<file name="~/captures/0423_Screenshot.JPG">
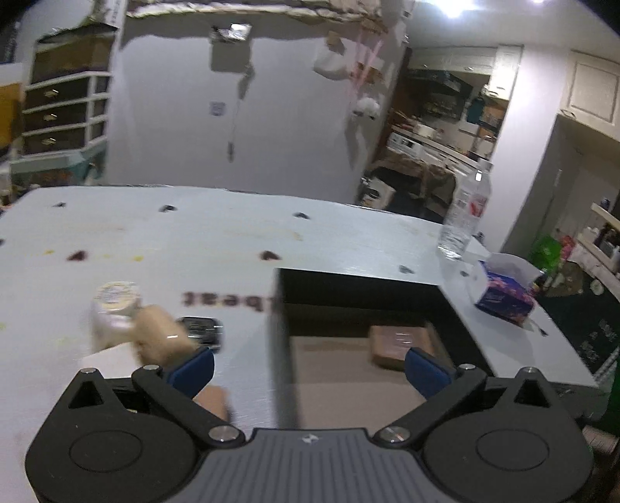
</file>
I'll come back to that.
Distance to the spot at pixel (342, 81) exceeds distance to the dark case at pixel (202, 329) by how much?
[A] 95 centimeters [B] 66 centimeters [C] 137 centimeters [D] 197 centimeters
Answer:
B
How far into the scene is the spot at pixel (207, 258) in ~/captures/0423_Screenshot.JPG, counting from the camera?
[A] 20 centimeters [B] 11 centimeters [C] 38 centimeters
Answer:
C
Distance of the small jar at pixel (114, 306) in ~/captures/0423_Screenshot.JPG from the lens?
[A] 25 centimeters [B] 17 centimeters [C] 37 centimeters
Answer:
A
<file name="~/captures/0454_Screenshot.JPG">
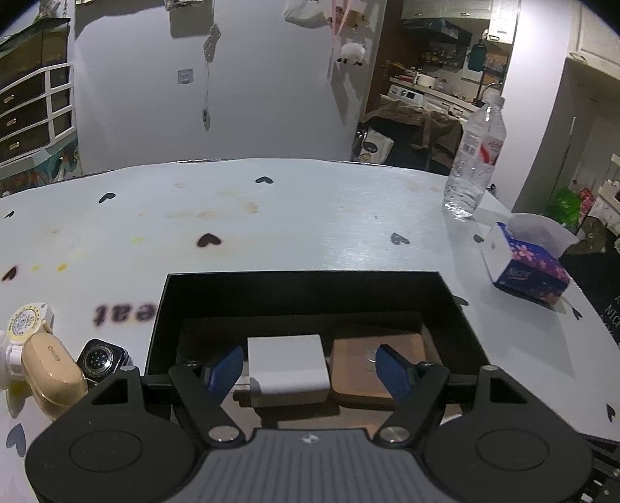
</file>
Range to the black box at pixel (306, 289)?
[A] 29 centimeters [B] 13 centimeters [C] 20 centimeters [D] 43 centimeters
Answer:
C
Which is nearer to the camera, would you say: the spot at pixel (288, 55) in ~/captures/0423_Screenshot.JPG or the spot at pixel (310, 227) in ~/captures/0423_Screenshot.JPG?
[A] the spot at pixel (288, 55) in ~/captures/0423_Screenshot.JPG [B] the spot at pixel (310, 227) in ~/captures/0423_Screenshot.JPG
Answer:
B
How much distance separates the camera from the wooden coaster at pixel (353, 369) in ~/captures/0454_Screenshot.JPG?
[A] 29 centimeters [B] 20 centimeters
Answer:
B
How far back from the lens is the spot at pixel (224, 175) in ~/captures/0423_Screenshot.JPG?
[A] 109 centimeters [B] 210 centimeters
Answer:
A
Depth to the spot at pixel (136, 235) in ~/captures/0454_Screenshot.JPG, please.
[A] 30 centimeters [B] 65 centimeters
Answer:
A
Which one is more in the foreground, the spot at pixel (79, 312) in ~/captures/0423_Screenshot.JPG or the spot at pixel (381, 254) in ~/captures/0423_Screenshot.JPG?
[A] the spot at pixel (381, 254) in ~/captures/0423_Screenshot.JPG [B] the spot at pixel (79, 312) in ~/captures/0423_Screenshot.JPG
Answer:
B
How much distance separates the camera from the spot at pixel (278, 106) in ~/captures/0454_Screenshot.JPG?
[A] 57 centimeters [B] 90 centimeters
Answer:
B
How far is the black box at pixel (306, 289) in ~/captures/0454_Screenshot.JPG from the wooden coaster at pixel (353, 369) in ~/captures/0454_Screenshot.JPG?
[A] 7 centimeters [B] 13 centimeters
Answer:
A
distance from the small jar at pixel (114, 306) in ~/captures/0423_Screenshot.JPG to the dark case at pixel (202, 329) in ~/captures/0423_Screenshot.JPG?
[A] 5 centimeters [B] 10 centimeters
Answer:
B
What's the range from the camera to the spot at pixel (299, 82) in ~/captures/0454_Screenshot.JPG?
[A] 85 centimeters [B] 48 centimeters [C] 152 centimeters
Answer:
A
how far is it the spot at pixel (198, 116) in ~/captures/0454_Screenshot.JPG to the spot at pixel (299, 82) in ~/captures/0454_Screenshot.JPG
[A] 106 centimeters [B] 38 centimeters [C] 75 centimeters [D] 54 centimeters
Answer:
B
